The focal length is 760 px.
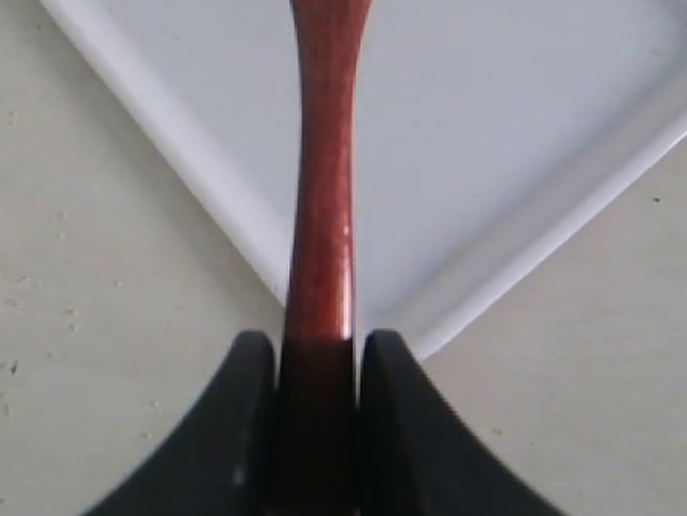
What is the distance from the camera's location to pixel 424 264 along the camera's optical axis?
27.0 cm

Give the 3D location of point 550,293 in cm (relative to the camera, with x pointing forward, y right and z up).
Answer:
(26.0, 6.9, -1.2)

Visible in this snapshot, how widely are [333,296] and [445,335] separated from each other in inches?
6.08

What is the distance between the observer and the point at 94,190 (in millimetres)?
303

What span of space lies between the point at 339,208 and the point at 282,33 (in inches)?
8.62

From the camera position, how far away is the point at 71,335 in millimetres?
287

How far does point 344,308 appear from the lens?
0.346ft

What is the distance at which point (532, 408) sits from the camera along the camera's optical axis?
251mm

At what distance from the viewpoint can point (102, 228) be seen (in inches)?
11.71

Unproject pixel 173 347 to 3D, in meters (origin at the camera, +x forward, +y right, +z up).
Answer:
(0.278, -0.062, -0.032)

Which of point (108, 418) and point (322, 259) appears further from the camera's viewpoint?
point (108, 418)

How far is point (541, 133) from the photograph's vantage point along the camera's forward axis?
276 millimetres

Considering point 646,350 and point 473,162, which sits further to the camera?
point 473,162

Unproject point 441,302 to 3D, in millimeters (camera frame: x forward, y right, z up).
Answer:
(263, 33, -15)

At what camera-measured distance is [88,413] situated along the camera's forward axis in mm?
276

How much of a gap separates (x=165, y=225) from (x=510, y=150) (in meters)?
0.134

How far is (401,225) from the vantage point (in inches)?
10.84

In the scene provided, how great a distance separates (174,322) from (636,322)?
15.9 cm

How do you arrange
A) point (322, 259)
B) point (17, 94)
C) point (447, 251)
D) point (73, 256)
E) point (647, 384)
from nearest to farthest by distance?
point (322, 259)
point (647, 384)
point (447, 251)
point (73, 256)
point (17, 94)

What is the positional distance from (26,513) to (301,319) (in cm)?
21.0

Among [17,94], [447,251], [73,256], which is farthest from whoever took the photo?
[17,94]

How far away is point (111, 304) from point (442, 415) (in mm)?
218

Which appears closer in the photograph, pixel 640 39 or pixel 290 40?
pixel 640 39
